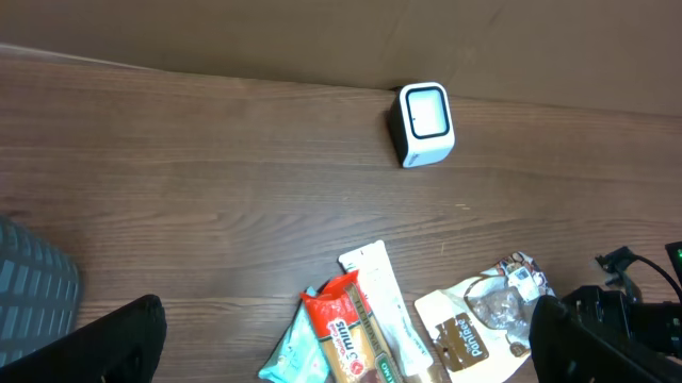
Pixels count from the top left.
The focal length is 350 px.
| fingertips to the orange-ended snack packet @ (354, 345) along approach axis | 24.7 cm. |
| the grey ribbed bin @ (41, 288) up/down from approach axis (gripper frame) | Down by 17.5 cm. |
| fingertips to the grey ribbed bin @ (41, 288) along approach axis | 20.4 cm. |
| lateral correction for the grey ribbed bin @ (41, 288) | Left by 31.4 cm. |
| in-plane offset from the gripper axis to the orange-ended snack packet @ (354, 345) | Right by 1.5 cm / down by 30.7 cm. |
